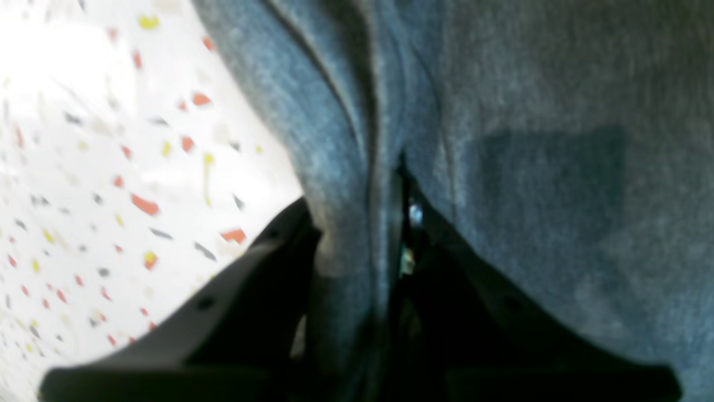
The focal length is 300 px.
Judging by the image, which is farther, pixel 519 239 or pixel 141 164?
pixel 141 164

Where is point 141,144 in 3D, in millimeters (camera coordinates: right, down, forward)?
(-123, -33, 167)

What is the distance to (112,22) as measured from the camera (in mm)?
154

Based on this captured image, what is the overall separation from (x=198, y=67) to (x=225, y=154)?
0.145ft

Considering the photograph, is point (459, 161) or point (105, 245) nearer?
point (459, 161)

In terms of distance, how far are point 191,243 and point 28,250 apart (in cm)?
13.1

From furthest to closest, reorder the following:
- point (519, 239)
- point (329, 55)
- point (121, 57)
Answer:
point (121, 57)
point (519, 239)
point (329, 55)

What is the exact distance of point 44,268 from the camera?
0.202 metres

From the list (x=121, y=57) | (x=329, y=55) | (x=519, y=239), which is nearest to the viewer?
(x=329, y=55)

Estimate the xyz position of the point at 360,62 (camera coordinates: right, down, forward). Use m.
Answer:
(-0.001, -0.049, 0.105)

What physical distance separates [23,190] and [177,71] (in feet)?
0.467

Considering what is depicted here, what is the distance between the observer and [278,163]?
0.152 metres

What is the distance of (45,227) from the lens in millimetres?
194

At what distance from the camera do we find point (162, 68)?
0.154 m

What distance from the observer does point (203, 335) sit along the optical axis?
55 millimetres

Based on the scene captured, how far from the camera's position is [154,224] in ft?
0.581

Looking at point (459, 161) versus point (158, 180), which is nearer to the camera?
point (459, 161)

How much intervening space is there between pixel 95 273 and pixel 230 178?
4.82 inches

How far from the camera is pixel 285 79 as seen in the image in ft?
0.331

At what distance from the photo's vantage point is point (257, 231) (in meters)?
0.164

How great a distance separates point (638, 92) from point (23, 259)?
0.358 meters

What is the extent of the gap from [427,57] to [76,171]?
0.210 m

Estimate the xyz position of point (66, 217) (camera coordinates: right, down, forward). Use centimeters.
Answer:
(-18.7, 0.8, 18.9)
